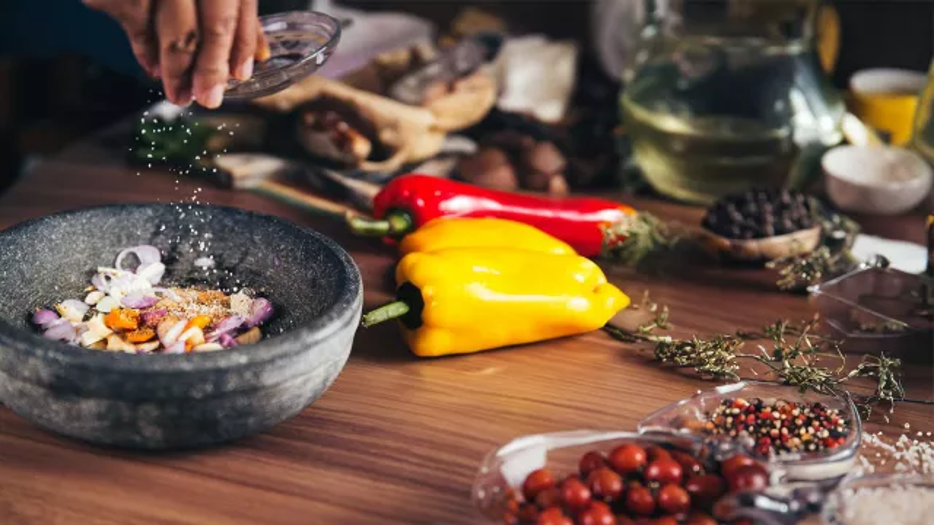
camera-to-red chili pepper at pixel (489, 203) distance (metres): 1.099
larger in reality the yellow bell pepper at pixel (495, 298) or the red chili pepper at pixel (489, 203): red chili pepper
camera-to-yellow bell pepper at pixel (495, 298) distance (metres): 0.945
